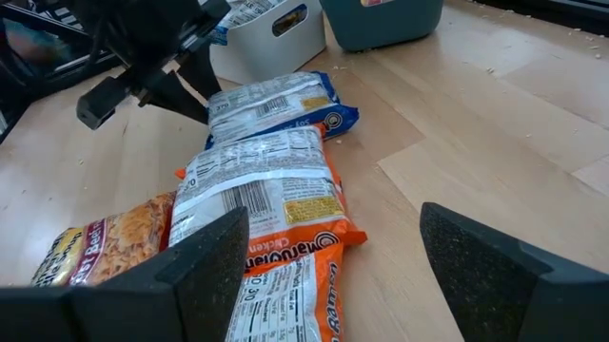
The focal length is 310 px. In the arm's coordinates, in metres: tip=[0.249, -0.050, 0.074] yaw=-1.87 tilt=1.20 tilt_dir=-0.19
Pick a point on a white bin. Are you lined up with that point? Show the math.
White bin: at (261, 56)
Where the gripper would land, going straight down: (369, 327)
Offset right in the image ≈ -0.073 m
Offset up in the image ≈ 0.285 m
Image right, in the arm's axes = (cos(yaw), sin(yaw)) = (cos(-1.87), sin(-1.87)) = (-0.295, -0.956)
Image up, in the arm's axes = (-sin(yaw), cos(yaw)) = (0.956, -0.295)
Move = offset right · image right + offset up · image up = -0.073 · (-0.295, -0.956) + 0.285 · (0.956, -0.295) = (0.294, -0.014) m
New position = tip + move = (0.249, -0.050) + (0.294, -0.014) = (0.543, -0.064) m
Length of the move = √(0.294² + (-0.014)²) = 0.294 m
Lined up (within 0.02 m)? 0.294 ≥ 0.02, so no
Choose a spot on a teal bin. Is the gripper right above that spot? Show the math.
Teal bin: at (394, 22)
Where the gripper would land, going straight down: (369, 327)
Offset right in the image ≈ 0.083 m
Offset up in the image ≈ 0.313 m
Image right, in the arm's axes = (cos(yaw), sin(yaw)) = (cos(-1.87), sin(-1.87)) = (-0.295, -0.956)
Image up, in the arm's axes = (-sin(yaw), cos(yaw)) = (0.956, -0.295)
Move = offset right · image right + offset up · image up = 0.083 · (-0.295, -0.956) + 0.313 · (0.956, -0.295) = (0.275, -0.172) m
New position = tip + move = (0.249, -0.050) + (0.275, -0.172) = (0.524, -0.222) m
Length of the move = √(0.275² + (-0.172)²) = 0.324 m
Lined up (within 0.02 m)? 0.324 ≥ 0.02, so no
